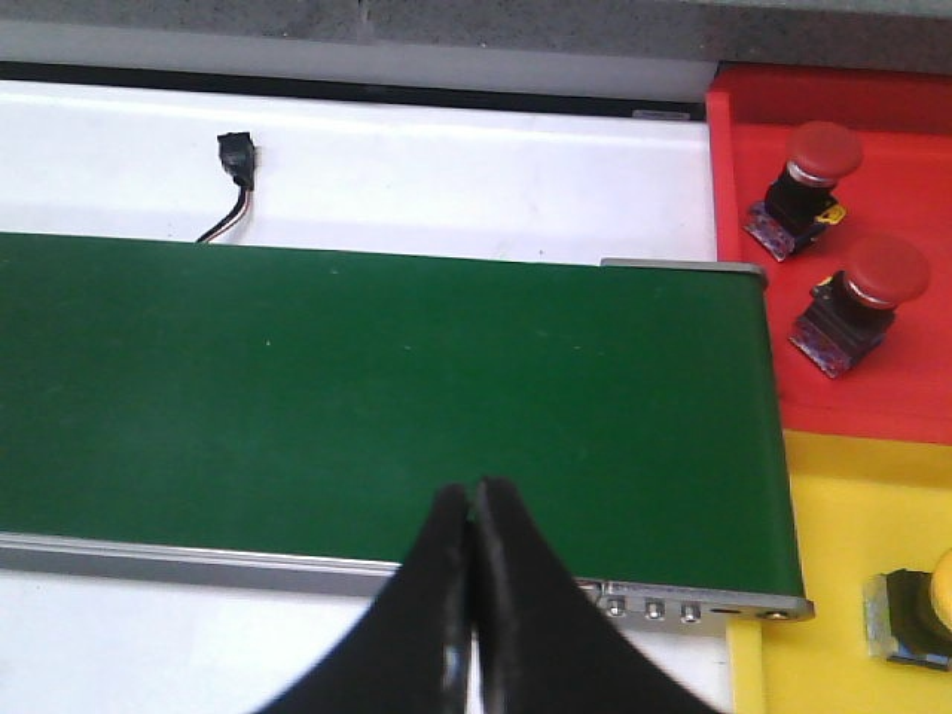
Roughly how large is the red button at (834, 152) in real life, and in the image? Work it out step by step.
Physical size ≈ 3.5 cm
Opposite edges: (790, 138), (859, 161)
Size in the image = √((859 − 790)² + (161 − 138)²) = 73 px
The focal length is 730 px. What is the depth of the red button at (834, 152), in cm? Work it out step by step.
Depth = focal length × physical size / size in the image = 730 × 3.5 / 73 = 35.0 cm
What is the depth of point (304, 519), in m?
0.294
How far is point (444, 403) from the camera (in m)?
0.318
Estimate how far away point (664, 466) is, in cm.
30.3
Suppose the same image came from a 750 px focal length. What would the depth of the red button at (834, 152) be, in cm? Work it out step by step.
Depth = focal length × physical size / size in the image = 750 × 3.5 / 73 = 36.0 cm
